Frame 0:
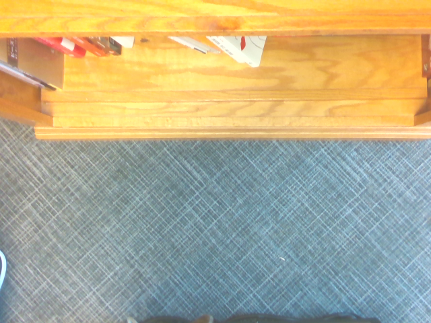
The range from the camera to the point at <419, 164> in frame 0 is 112.9 centimetres.
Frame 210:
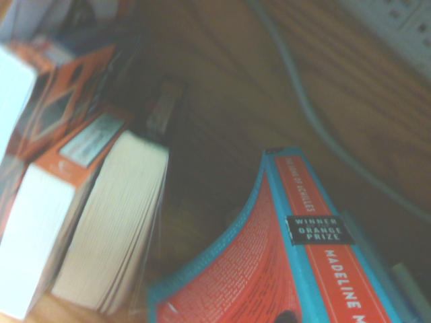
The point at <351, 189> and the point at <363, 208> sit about 2.7 centimetres from each other.
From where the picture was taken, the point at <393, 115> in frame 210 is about 43.2 centimetres away.
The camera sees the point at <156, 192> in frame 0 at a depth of 113.9 centimetres.
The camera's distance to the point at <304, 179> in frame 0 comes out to 113.2 centimetres.
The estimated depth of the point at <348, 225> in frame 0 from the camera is 112.7 centimetres.
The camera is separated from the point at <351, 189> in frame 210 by 45.5 centimetres.
